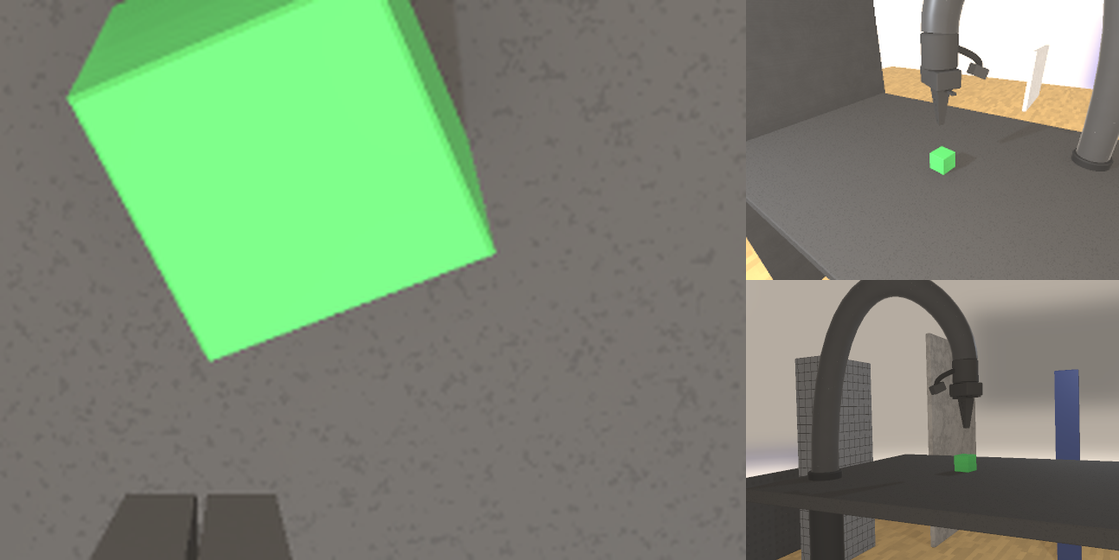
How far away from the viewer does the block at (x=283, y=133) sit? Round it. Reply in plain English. Close to 19 cm.
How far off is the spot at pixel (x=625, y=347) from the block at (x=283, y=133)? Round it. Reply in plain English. About 10 cm.
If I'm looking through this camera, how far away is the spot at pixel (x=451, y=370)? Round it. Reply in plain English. Roughly 26 cm from the viewpoint.
